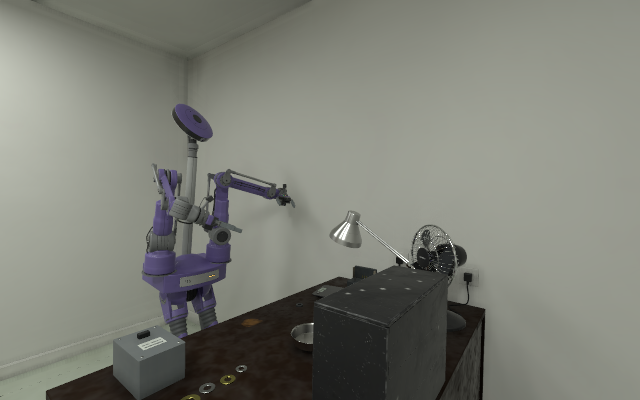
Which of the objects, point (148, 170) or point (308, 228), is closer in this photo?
point (308, 228)

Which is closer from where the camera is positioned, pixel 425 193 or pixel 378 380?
pixel 378 380

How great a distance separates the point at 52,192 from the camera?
2.161m

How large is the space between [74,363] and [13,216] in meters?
1.148

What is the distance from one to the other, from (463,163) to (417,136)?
27.5 cm

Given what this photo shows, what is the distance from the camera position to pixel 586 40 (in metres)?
1.159

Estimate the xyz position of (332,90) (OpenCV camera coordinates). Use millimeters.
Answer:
(80, -705, 1892)

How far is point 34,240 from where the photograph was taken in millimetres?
2092

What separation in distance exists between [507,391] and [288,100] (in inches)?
81.61

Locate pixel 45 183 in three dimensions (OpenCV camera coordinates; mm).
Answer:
(-1988, -119, 2129)

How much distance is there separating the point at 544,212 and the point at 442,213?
0.411 m

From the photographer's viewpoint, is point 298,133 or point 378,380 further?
point 298,133

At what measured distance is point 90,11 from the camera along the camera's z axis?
2.159 meters

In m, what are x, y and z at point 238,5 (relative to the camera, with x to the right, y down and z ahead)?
(-0.570, -1.361, 2.058)

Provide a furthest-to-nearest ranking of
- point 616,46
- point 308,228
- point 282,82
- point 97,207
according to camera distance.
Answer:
point 97,207 > point 282,82 > point 308,228 > point 616,46

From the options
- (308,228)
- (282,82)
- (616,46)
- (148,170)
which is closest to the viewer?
(616,46)

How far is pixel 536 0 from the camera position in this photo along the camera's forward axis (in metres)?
1.254

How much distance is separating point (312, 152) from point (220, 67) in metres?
1.349

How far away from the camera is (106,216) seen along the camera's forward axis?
243.4 centimetres

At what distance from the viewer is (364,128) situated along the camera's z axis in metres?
1.755

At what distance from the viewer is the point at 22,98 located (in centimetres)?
202.3

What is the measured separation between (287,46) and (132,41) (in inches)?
58.13

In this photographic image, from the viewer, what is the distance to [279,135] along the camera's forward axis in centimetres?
218.2
